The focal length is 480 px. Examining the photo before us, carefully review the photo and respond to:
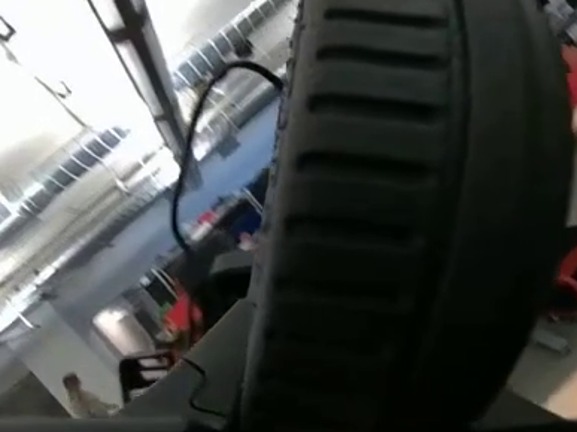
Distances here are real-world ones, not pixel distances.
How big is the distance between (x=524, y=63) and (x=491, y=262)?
0.078 ft

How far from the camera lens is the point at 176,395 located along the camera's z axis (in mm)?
62

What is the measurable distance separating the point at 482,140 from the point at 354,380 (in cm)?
3.2

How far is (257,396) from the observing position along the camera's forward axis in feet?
0.193

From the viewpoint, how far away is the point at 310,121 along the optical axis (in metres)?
0.056

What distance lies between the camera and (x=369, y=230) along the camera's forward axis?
5.6cm

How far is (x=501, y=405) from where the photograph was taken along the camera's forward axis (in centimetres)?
6.3

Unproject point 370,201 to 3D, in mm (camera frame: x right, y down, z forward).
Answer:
(9, -2, 56)

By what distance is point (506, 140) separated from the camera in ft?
0.184

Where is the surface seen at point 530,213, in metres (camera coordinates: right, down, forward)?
(0.027, 0.000, 0.055)

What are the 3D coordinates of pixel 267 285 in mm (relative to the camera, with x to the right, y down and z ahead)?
(-3, 8, 57)

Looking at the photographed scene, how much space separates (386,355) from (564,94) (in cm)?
3.7

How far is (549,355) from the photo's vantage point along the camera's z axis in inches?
88.85

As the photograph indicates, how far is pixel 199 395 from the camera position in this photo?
62 mm

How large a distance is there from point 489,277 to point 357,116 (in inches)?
0.93

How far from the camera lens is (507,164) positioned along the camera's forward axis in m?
0.056
